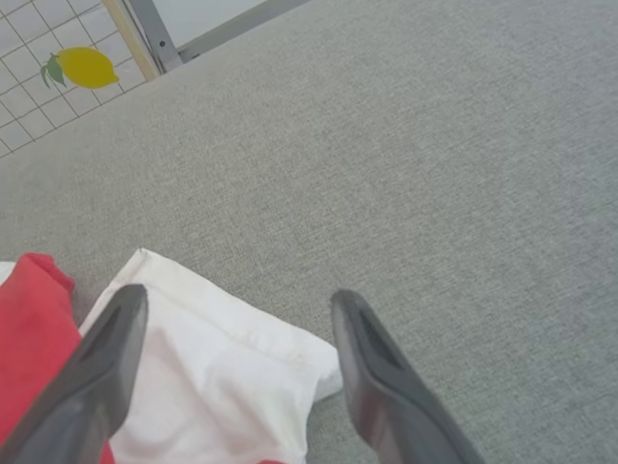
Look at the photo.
Please estimate how far the surface at (365, 39) lies from the surface at (170, 292). I need it in centimeters. Round it. -> 22 cm
Work out how far the surface at (299, 451) is from the surface at (340, 32). I need it in centimeters. Round it. -> 29 cm
How far does the surface at (353, 131) sit from the surface at (449, 365)? I need it in centimeters. Round it. -> 14 cm
For this photo, is the surface at (365, 39) or the surface at (353, 131) closer to the camera? -> The surface at (353, 131)
